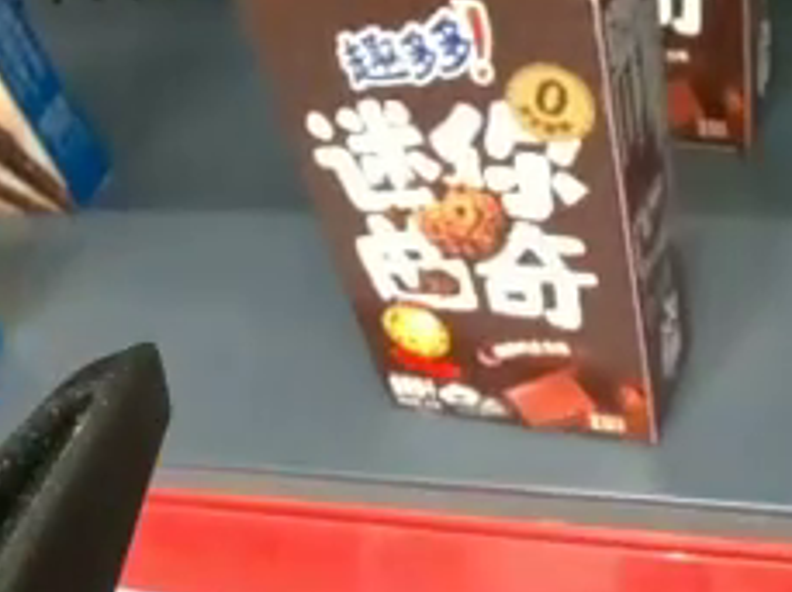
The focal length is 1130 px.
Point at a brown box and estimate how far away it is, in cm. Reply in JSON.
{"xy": [440, 1], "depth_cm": 24.9}
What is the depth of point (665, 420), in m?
0.345
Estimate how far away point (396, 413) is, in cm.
36.8
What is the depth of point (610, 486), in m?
0.333
